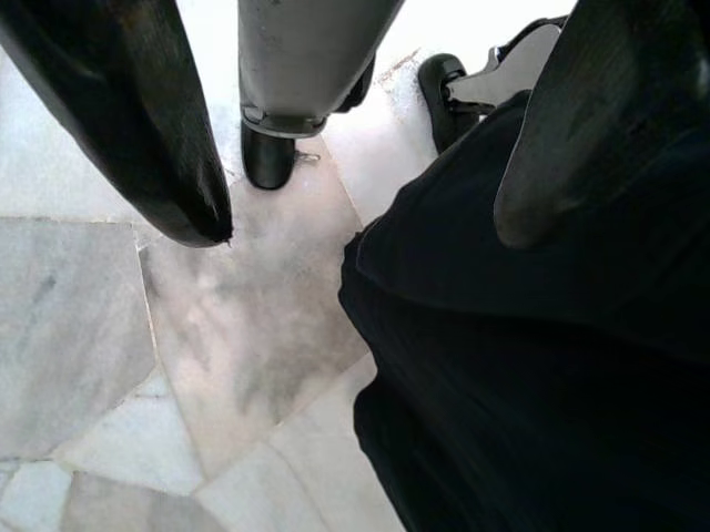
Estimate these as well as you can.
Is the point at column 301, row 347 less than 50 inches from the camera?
yep
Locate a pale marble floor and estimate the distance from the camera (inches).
column 134, row 355, 23.4 inches
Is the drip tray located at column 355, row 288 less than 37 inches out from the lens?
I don't see the drip tray anywhere in the frame.
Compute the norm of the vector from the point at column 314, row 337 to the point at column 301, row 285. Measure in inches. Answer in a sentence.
The vector from the point at column 314, row 337 to the point at column 301, row 285 has a length of 3.1 inches.
